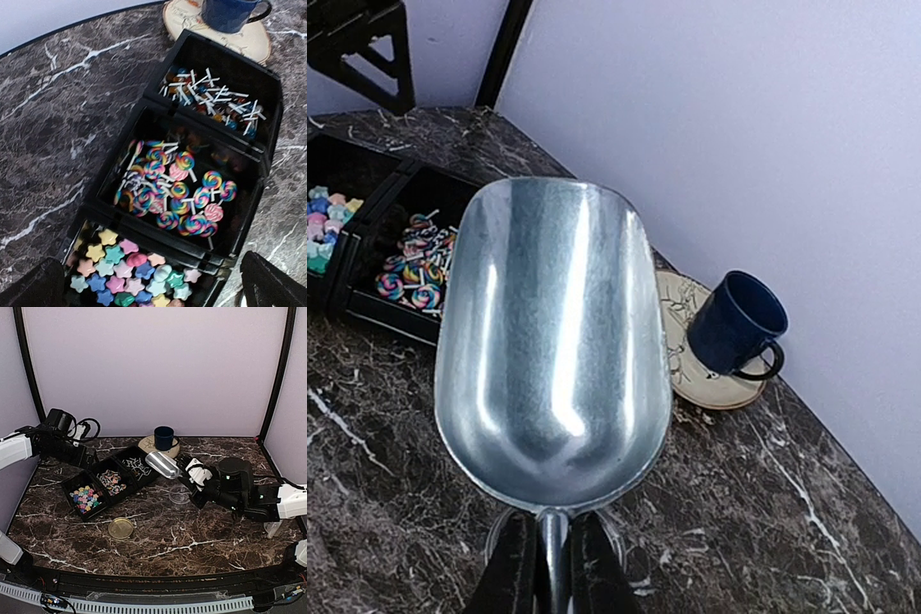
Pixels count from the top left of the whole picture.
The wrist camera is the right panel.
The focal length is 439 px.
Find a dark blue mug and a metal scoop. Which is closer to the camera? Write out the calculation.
Dark blue mug: at (736, 322), depth ≈ 41.5 cm
Metal scoop: at (551, 322), depth ≈ 11.7 cm
Compare the depths: 11.7 < 41.5
Closer: metal scoop
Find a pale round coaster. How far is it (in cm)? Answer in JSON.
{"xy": [698, 377], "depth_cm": 44.8}
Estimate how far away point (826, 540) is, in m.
0.362
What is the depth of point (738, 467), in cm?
39.5
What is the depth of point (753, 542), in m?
0.336
